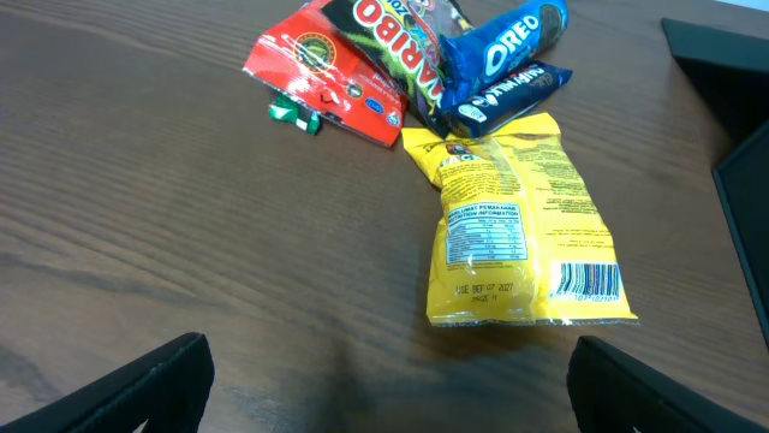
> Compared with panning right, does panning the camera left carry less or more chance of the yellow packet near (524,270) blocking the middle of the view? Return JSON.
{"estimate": "less"}
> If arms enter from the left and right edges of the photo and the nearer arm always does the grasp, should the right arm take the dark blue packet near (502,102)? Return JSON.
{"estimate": "yes"}
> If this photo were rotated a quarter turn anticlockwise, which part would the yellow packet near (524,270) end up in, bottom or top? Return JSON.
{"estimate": "top"}
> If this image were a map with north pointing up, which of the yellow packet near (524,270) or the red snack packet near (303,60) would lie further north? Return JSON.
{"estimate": "the red snack packet"}
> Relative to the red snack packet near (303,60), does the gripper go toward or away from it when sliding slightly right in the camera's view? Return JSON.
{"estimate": "away from"}
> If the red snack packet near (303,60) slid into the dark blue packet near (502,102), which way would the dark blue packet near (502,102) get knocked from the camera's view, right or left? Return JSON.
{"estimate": "right"}
